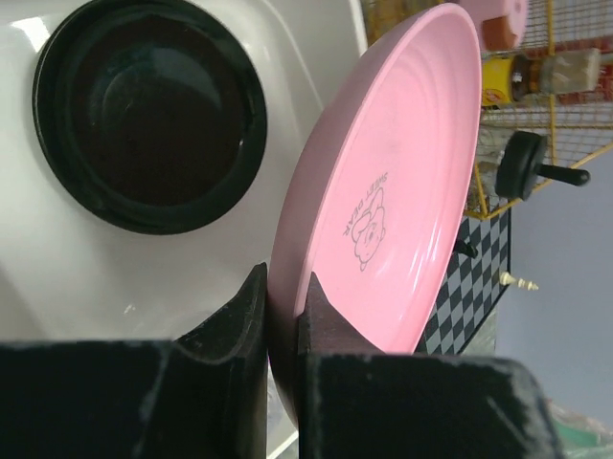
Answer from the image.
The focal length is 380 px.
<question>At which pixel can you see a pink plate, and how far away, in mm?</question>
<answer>393,172, 195 mm</answer>
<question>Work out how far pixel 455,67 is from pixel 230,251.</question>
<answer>216 mm</answer>
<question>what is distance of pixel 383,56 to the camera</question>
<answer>105 mm</answer>
